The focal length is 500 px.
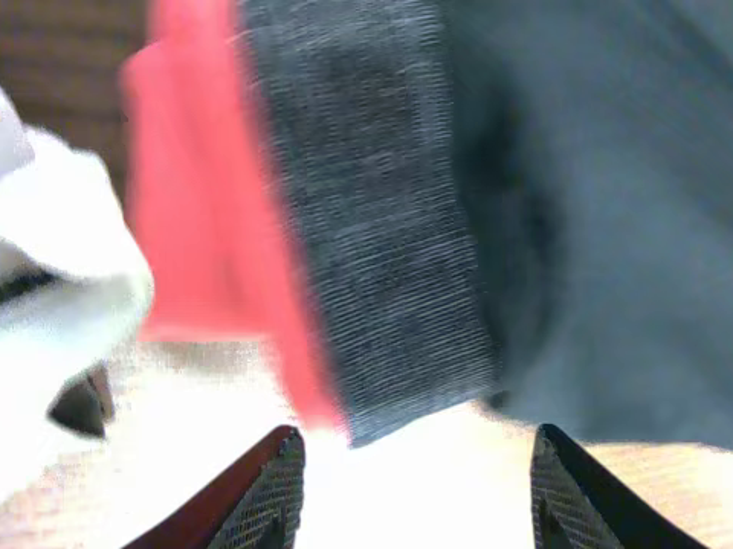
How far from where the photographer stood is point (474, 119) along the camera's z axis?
16.3cm

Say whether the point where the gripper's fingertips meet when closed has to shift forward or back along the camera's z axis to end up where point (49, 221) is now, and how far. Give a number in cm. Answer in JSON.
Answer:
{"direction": "back", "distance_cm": 2.8}

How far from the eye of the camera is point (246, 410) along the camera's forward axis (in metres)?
0.156

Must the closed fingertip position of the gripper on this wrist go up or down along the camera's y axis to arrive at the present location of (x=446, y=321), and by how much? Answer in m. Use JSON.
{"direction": "up", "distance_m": 0.020}

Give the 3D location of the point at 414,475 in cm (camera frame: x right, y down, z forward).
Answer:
(1.7, 6.9, 16.9)

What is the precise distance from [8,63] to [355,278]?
10.4 cm

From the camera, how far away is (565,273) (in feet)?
0.580

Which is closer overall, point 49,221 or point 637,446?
point 49,221

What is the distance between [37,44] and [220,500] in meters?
0.130

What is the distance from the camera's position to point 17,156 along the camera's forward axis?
0.077 meters

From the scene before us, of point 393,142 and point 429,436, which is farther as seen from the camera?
point 429,436

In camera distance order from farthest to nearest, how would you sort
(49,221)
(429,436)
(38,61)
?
(429,436) > (38,61) > (49,221)

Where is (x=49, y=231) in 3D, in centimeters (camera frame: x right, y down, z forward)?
(-4.1, -0.6, 6.7)

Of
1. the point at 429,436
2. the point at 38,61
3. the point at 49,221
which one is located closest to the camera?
the point at 49,221

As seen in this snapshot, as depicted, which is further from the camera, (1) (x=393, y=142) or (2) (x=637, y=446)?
(2) (x=637, y=446)

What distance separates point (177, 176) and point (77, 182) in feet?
0.211

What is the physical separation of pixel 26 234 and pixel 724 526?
26.7 cm

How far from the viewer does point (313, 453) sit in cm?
16.1

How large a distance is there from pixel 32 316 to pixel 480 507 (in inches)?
6.20

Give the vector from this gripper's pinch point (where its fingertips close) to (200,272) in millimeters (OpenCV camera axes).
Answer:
(-53, -34, 47)

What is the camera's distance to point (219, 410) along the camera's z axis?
154 mm

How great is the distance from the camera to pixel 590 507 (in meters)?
0.062

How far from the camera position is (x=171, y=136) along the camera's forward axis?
138mm

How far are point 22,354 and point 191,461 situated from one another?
0.310ft

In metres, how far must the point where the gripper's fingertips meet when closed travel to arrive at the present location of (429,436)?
0.079

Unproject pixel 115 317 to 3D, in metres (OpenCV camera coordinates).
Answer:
(-0.036, 0.006, 0.074)

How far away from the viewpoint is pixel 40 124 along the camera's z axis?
0.136m
